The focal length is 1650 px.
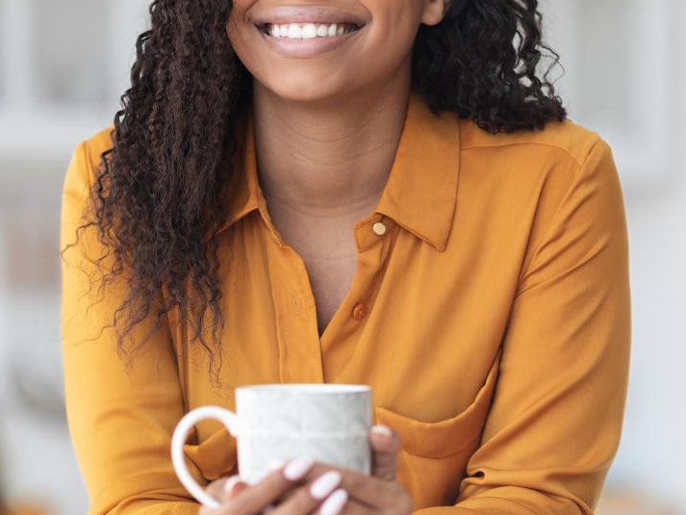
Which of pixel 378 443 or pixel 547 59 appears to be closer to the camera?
pixel 378 443

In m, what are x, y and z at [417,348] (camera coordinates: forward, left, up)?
(1.53, -0.07, -0.08)

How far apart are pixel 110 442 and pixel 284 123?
1.28 feet

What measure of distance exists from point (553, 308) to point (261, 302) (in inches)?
10.6

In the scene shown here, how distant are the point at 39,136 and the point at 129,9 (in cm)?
31

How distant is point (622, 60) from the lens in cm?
376

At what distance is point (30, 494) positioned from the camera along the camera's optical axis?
11.2 ft

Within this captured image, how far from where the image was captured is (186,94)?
1.60 metres

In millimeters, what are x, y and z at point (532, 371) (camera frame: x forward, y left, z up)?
(1491, -168, -100)

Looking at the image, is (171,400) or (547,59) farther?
(547,59)

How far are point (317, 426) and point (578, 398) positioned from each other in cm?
44

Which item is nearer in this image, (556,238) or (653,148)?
(556,238)

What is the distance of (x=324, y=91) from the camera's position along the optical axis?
1.54 meters

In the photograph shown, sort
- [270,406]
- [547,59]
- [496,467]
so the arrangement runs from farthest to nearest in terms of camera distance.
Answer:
[547,59] → [496,467] → [270,406]

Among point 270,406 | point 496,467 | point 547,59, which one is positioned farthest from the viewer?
point 547,59

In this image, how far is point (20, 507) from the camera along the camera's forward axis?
3.29 m

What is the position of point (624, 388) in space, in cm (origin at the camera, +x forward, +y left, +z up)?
(156, -26, -12)

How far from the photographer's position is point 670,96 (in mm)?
3776

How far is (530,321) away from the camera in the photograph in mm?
1518

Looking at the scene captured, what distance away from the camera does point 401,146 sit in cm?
161

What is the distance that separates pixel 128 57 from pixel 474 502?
190 centimetres

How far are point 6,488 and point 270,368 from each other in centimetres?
196

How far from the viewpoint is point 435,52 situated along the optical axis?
1689mm
